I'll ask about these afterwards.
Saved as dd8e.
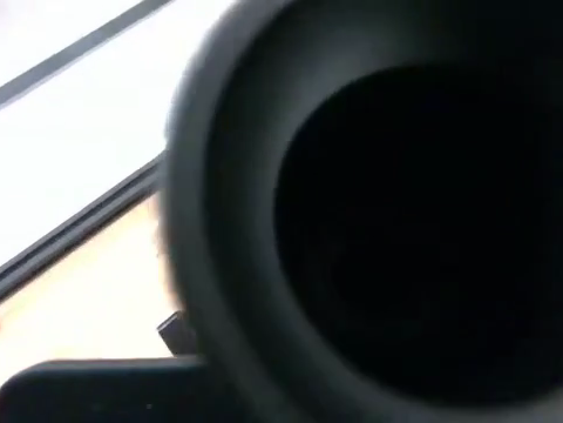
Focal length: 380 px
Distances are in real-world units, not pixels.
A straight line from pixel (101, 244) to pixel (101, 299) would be five centimetres long.
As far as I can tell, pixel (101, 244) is thirty-seven centimetres from the camera.
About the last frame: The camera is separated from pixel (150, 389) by four centimetres.
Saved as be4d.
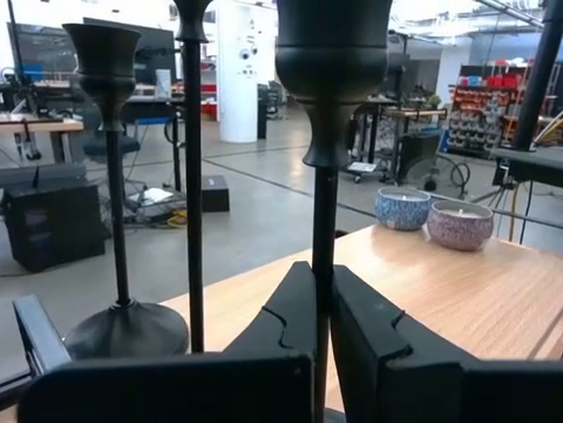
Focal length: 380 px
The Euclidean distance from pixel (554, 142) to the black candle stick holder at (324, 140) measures one hundred twenty-eight centimetres.
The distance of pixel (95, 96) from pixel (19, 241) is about three hundred eight centimetres.
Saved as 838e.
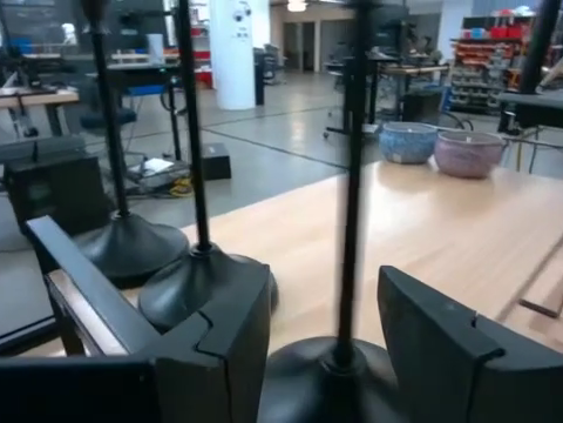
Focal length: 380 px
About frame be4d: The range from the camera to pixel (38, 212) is two hundred seventy centimetres.
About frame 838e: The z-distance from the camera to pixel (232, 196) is three hundred twelve centimetres.
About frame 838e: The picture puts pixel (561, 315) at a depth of thirty-nine centimetres.
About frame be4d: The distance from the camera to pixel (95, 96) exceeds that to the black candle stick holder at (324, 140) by eight centimetres.
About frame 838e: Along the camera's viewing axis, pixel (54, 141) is two hundred ninety-nine centimetres out.
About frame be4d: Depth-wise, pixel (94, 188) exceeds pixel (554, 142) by one hundred eighty-two centimetres.
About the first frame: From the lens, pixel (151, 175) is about thirty-eight centimetres away.
